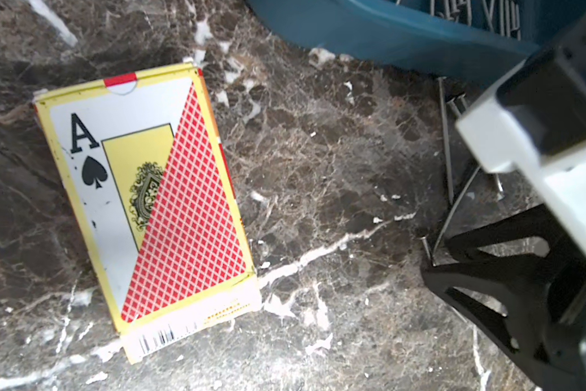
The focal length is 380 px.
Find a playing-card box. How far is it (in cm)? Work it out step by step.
Location: (129, 129)
Edges: (81, 229), (228, 174)
Size in pixels = sqrt((228 - 81)^2 + (229 - 174)^2) = 157 px
Real size ≈ 6.4 cm
Depth = focal length * real size / size in pixels = 380 * 6.4 / 157 = 15.5 cm
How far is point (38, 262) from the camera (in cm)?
15.9
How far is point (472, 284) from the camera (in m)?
0.195
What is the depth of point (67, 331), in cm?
16.5
